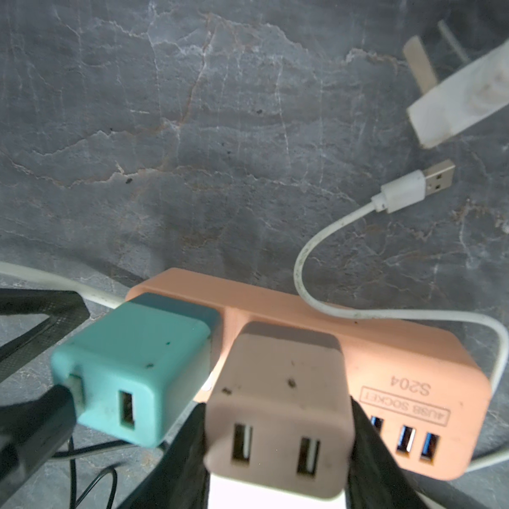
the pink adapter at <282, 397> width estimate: 3.7 cm
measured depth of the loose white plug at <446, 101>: 8.9 cm
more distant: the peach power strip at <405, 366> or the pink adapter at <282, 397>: The peach power strip
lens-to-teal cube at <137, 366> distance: 8.8 cm
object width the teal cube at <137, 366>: 4.6 cm
